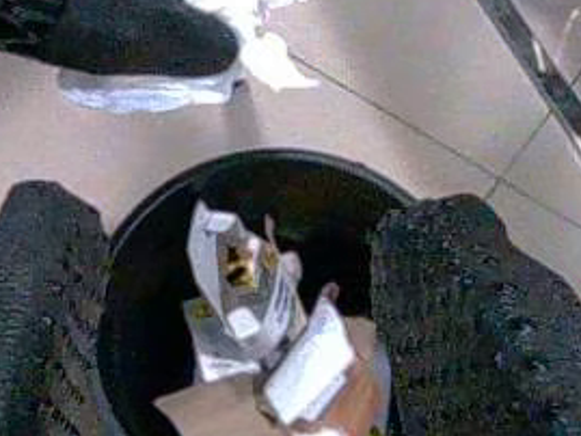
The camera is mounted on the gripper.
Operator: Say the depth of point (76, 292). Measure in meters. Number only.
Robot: 0.082
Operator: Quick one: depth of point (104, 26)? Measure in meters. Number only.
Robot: 0.202
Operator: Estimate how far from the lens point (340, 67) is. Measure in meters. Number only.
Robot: 0.892
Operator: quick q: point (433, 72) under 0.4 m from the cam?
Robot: No.
